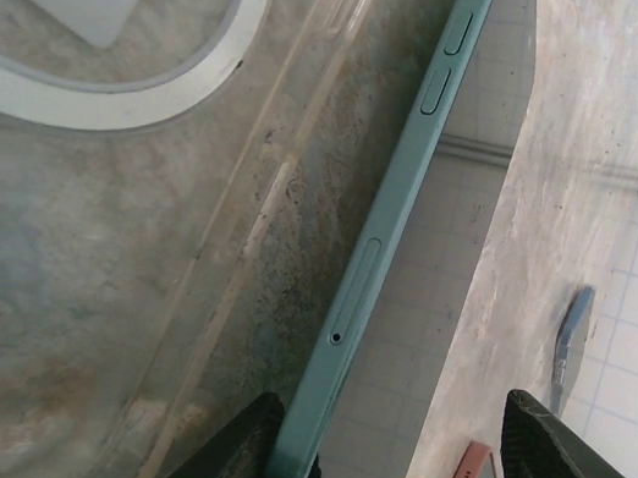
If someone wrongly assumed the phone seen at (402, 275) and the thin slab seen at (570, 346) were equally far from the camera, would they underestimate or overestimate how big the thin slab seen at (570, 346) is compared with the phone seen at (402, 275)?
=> Underestimate
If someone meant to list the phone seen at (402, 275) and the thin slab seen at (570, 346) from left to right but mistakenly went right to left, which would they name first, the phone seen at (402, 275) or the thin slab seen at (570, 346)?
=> The thin slab
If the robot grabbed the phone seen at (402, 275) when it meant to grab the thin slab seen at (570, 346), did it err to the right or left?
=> Left
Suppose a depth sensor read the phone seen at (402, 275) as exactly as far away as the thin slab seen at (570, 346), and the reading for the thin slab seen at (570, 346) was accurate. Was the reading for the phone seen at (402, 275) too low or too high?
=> Too high
